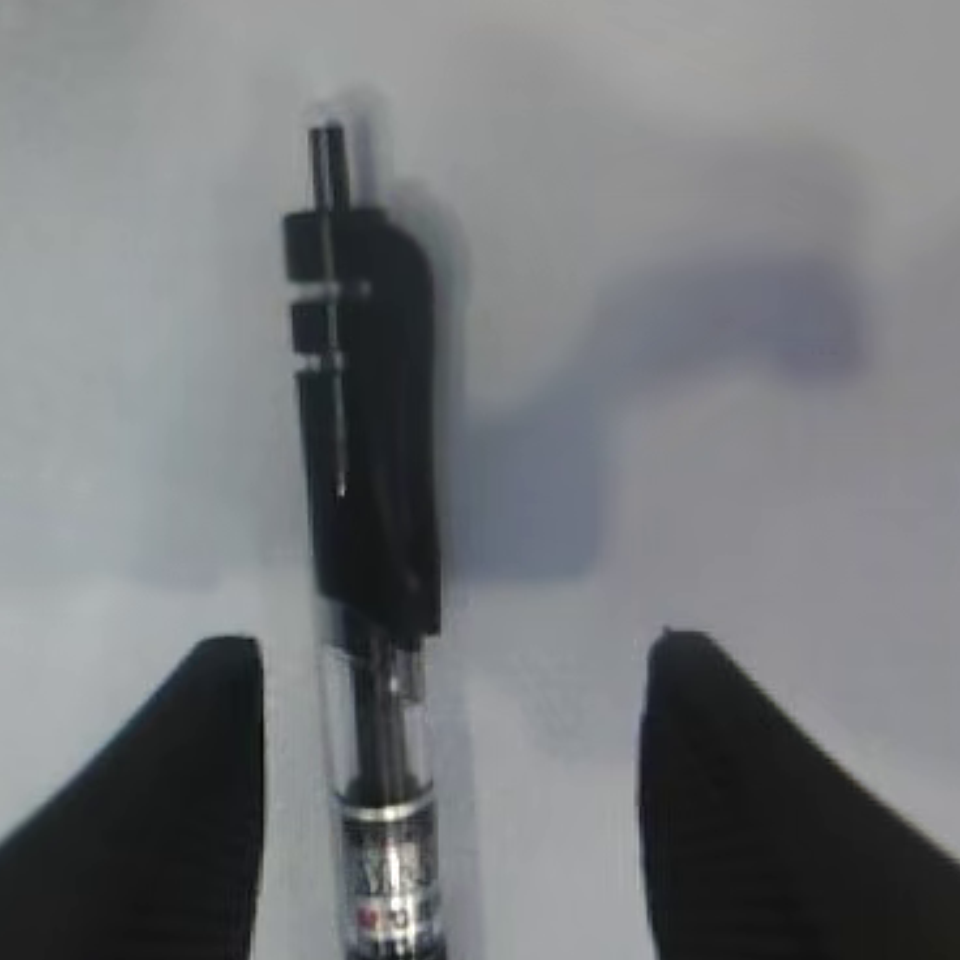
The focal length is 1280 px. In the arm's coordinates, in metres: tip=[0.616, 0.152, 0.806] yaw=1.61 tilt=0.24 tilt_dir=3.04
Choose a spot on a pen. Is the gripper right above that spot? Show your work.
Pen: at (361, 275)
Spot straight below the gripper: (443, 634)
Gap right in the picture ≈ -0.009 m
Gap up in the picture ≈ 0.041 m
Picture right, in the arm's axes = (cos(yaw), sin(yaw)) = (cos(1.61), sin(1.61)) = (-0.039, 0.999)
Picture up, in the arm's axes = (-sin(yaw), cos(yaw)) = (-0.999, -0.039)
Move = gap right × picture right + gap up × picture up = -0.009 × (-0.039, 0.999) + 0.041 × (-0.999, -0.039) = (-0.041, -0.011) m
Target = tip + move = (0.616, 0.152) + (-0.041, -0.011) = (0.575, 0.141) m
Distance to move = √((-0.041)² + (-0.011)²) = 0.042 m
Lined up (within 0.02 m)? 0.042 ≥ 0.02, so no
